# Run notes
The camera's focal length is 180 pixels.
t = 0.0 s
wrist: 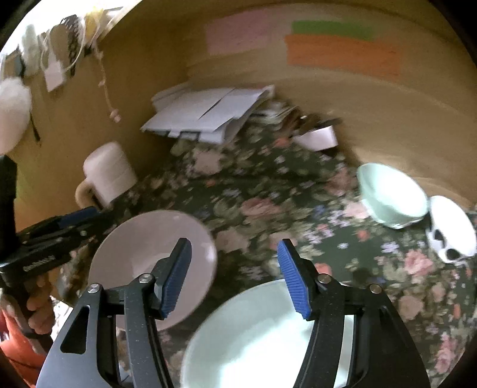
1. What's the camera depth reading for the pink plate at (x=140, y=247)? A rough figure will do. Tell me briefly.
The depth is 23cm.
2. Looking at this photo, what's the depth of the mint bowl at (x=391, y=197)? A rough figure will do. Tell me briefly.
Its depth is about 25cm.
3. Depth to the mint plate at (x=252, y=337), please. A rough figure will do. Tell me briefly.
Approximately 15cm.
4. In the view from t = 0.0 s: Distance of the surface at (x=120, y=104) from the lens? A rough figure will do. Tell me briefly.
Approximately 28cm.
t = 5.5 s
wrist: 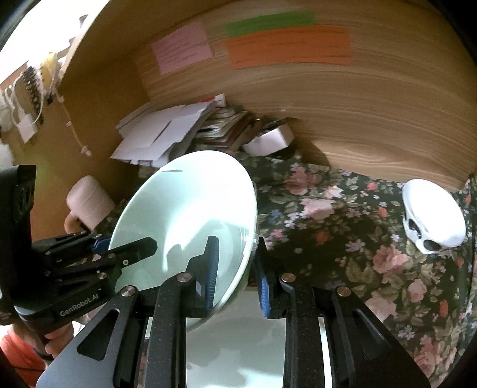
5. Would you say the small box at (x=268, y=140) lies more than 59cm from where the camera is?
no
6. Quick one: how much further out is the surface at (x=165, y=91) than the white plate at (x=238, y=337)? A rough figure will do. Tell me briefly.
Roughly 20cm.
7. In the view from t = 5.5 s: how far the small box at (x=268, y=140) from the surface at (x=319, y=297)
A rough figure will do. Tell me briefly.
approx 25cm
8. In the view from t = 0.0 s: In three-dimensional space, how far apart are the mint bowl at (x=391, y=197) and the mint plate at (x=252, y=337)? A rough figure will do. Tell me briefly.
Close to 33cm.
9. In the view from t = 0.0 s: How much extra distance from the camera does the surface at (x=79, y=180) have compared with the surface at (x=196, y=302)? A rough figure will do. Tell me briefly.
Approximately 11cm.
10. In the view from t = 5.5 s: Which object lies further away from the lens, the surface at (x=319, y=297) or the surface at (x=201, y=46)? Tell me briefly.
The surface at (x=201, y=46).
